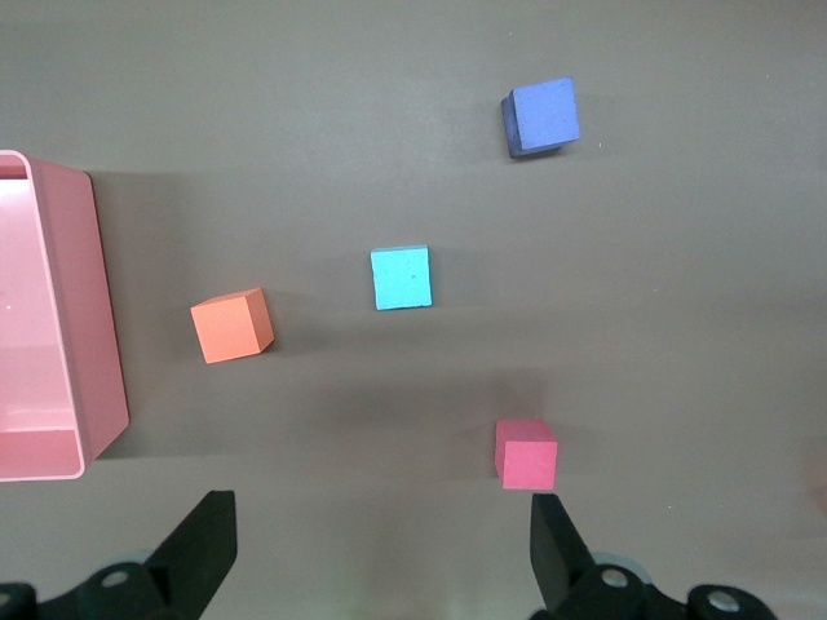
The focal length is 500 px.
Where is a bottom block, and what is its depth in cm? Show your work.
Position in the image: (526, 442)
Opposite edges: (525, 420), (525, 488)
Span in the image = 488 - 420 = 68 px
True span ≈ 7.8 cm
Depth = focal length * true span / span in the image = 500 * 7.8 / 68 = 57.4 cm
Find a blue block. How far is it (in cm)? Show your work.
Position in the image: (538, 110)
Opposite edges: (534, 85), (548, 150)
Span in the image = sqrt((548 - 534)^2 + (150 - 85)^2) = 66 px
True span ≈ 6.3 cm
Depth = focal length * true span / span in the image = 500 * 6.3 / 66 = 47.7 cm
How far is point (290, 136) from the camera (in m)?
0.540
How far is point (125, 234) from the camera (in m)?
0.558
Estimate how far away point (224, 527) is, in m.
0.143
